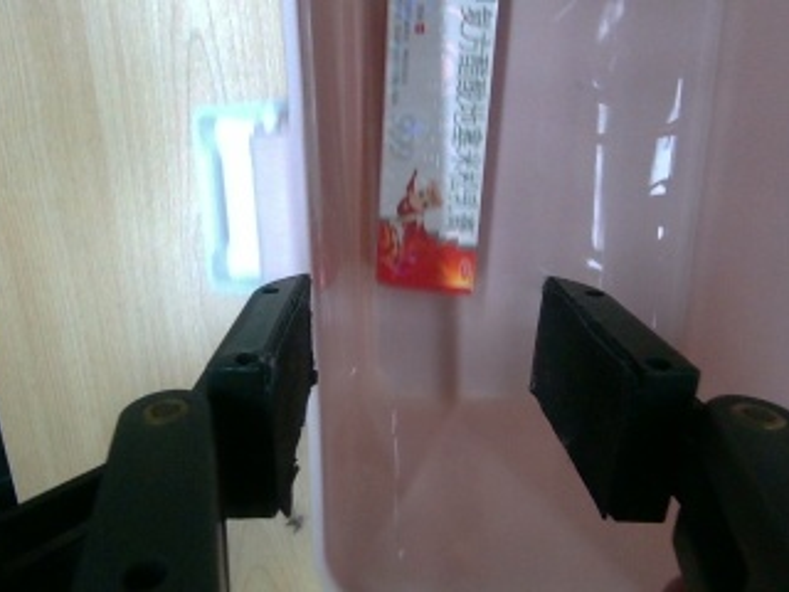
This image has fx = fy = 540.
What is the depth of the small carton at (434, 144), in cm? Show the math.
Physical span ≈ 3.9 cm
Opposite edges: (383, 142), (484, 147)
Apparent span = √((484 − 383)² + (147 − 142)²) = 101 px
Depth = focal length × physical span / apparent span = 540 × 3.9 / 101 = 20.9 cm
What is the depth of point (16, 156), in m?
0.235
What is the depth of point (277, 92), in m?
0.224
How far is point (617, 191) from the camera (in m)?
0.227
